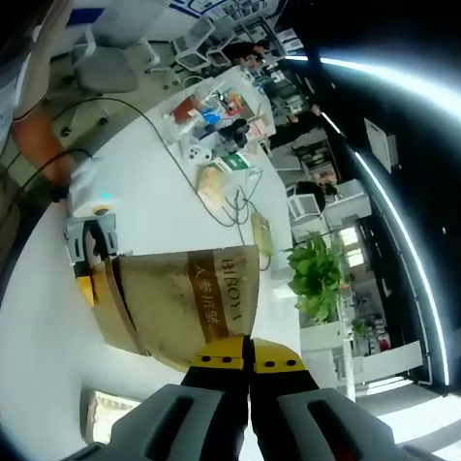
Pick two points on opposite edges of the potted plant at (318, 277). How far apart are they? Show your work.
Actual span ~ 19.3 cm
Endpoints: (292, 278), (340, 277)
Span in the image = sqrt((340 - 292)**2 + (278 - 277)**2) = 48 px
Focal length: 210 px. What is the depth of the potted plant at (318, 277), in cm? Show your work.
Distance from the camera = focal length * actual span / span in the image = 210 * 19.3 / 48 = 84.4 cm
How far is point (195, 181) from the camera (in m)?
0.629
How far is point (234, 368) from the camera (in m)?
0.073
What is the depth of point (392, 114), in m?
2.407
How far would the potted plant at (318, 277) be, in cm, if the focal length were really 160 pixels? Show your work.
Distance from the camera = focal length * actual span / span in the image = 160 * 19.3 / 48 = 64.3 cm
